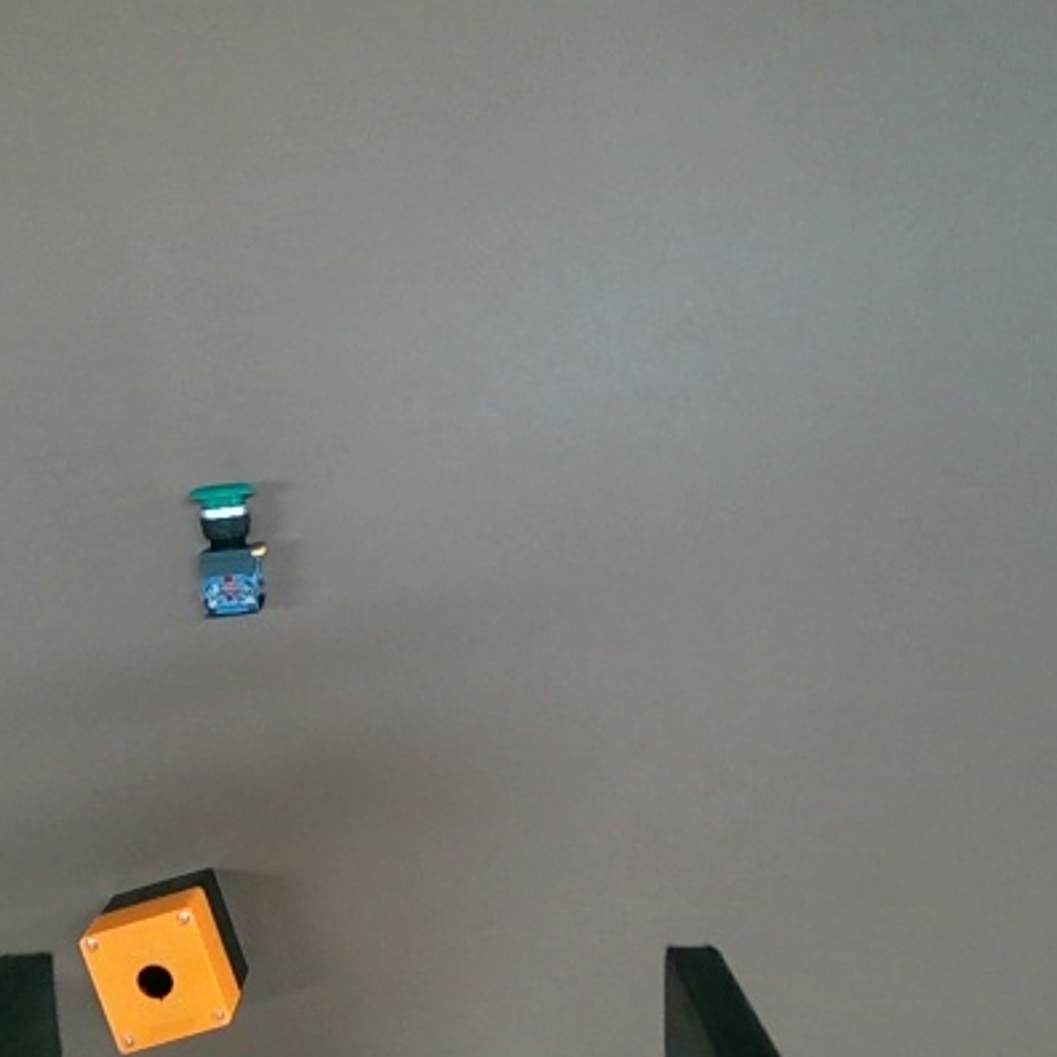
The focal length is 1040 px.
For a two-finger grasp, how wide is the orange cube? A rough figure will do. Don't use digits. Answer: Eight centimetres.
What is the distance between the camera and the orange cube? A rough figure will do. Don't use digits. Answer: Sixty-one centimetres.
